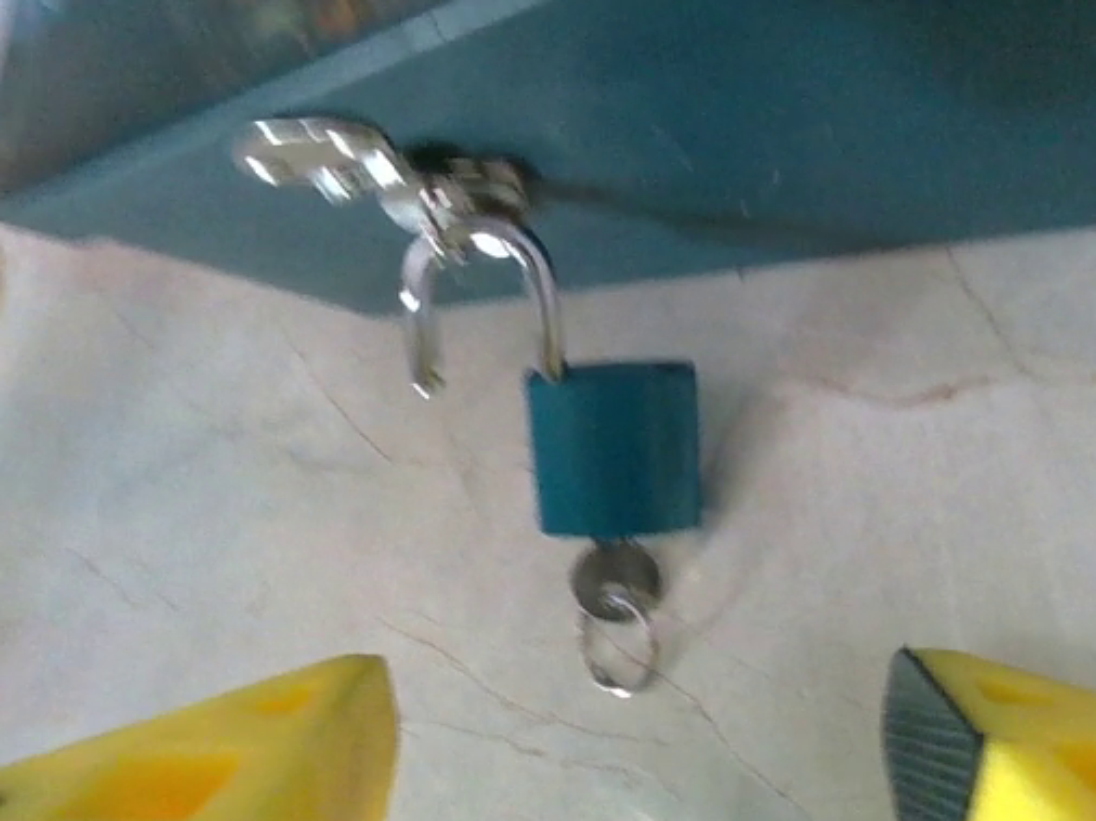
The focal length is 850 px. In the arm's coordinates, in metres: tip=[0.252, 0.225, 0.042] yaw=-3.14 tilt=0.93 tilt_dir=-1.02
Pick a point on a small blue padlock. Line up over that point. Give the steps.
Small blue padlock: pixel (614, 447)
Where the gripper would land: (775, 682)
Error right in the image: about -0.012 m
Error up in the image: about 0.031 m
Image right, in the arm's axes = (cos(yaw), sin(yaw)) = (cos(-3.14), sin(-3.14)) = (-1.000, -0.002)
Image up, in the arm's axes = (-sin(yaw), cos(yaw)) = (0.002, -1.000)
Move = error right * image right + error up * image up = -0.012 * (-1.000, -0.002) + 0.031 * (0.002, -1.000) = (0.012, -0.031) m
New position = tip + move = (0.252, 0.225) + (0.012, -0.031) = (0.264, 0.194) m
Distance to move = sqrt(0.012^2 + (-0.031)^2) = 0.033 m
Lined up before the move (within 0.02 m)? 0.033 >= 0.02, so no
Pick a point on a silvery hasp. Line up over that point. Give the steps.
Silvery hasp: pixel (354, 167)
Where the gripper would land: (775, 682)
Error right in the image: about -0.020 m
Error up in the image: about 0.059 m
Image right, in the arm's axes = (cos(yaw), sin(yaw)) = (cos(-3.14), sin(-3.14)) = (-1.000, -0.002)
Image up, in the arm's axes = (-sin(yaw), cos(yaw)) = (0.002, -1.000)
Move = error right * image right + error up * image up = -0.020 * (-1.000, -0.002) + 0.059 * (0.002, -1.000) = (0.020, -0.059) m
New position = tip + move = (0.252, 0.225) + (0.020, -0.059) = (0.272, 0.166) m
Distance to move = sqrt(0.020^2 + (-0.059)^2) = 0.062 m
Lined up before the move (within 0.02 m)? 0.062 >= 0.02, so no
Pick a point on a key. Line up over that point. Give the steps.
Key: pixel (614, 579)
Where the gripper would land: (775, 682)
Error right in the image: about -0.024 m
Error up in the image: about 0.015 m
Image right, in the arm's axes = (cos(yaw), sin(yaw)) = (cos(-3.14), sin(-3.14)) = (-1.000, -0.002)
Image up, in the arm's axes = (-sin(yaw), cos(yaw)) = (0.002, -1.000)
Move = error right * image right + error up * image up = -0.024 * (-1.000, -0.002) + 0.015 * (0.002, -1.000) = (0.024, -0.015) m
New position = tip + move = (0.252, 0.225) + (0.024, -0.015) = (0.276, 0.210) m
Distance to move = sqrt(0.024^2 + (-0.015)^2) = 0.028 m
Lined up before the move (within 0.02 m)? 0.028 >= 0.02, so no
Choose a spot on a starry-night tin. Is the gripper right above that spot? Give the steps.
Starry-night tin: pixel (811, 70)
Where the gripper would land: (775, 682)
Error right in the image: about 0.032 m
Error up in the image: about 0.056 m
Image right, in the arm's axes = (cos(yaw), sin(yaw)) = (cos(-3.14), sin(-3.14)) = (-1.000, -0.002)
Image up, in the arm's axes = (-sin(yaw), cos(yaw)) = (0.002, -1.000)
Move = error right * image right + error up * image up = 0.032 * (-1.000, -0.002) + 0.056 * (0.002, -1.000) = (-0.032, -0.056) m
New position = tip + move = (0.252, 0.225) + (-0.032, -0.056) = (0.220, 0.169) m
Distance to move = sqrt((-0.032)^2 + (-0.056)^2) = 0.064 m
Lined up (within 0.02 m)? 0.064 >= 0.02, so no
